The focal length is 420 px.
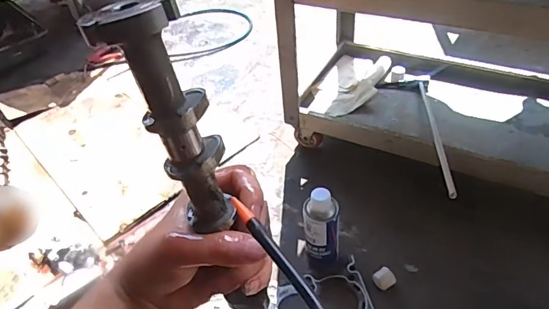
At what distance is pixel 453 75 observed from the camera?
3.629 feet

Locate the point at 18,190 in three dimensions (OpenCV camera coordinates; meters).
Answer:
(-0.640, 0.089, 1.046)

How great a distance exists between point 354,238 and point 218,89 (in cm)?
67.3

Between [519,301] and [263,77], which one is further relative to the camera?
[263,77]

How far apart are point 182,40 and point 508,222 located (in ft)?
4.130

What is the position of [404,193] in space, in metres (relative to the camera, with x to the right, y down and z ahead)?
(0.294, 0.088, 0.949)

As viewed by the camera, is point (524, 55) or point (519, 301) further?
point (524, 55)

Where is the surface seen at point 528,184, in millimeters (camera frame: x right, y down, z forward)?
(509, 60, 838)

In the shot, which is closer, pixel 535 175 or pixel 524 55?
pixel 535 175

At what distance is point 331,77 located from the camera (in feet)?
3.781

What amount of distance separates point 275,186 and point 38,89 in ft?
3.014

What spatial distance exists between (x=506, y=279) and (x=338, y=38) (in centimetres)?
74.7

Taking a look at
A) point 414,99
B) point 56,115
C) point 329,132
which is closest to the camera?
point 329,132

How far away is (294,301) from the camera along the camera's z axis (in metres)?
0.810

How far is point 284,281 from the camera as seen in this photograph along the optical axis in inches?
33.35

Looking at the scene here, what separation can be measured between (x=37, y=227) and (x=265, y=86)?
73.4cm

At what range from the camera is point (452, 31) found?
147.9 cm

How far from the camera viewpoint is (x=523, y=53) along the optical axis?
1.425 meters

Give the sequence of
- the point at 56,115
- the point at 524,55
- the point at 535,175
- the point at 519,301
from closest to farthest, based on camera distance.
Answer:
the point at 519,301
the point at 535,175
the point at 56,115
the point at 524,55

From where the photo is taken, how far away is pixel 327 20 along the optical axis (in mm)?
1548

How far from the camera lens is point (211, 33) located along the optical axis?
160.4 cm

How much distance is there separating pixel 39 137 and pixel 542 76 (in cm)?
136.8

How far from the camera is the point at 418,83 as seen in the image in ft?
3.616
